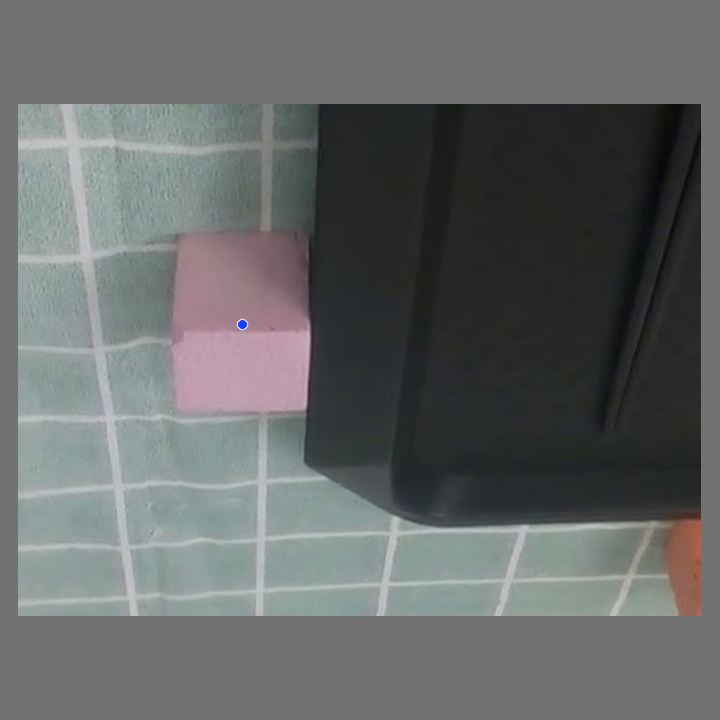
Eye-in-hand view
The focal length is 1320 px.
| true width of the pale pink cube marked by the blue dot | 34 millimetres |
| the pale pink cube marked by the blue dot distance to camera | 331 millimetres |
